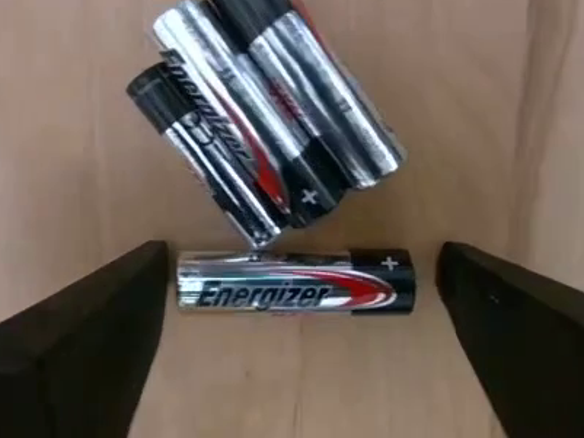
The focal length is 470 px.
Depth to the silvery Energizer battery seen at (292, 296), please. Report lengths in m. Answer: roughly 0.094 meters
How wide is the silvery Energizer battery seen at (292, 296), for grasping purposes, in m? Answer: roughly 0.012 meters
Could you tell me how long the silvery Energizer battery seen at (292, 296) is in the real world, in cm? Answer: roughly 4.7 centimeters
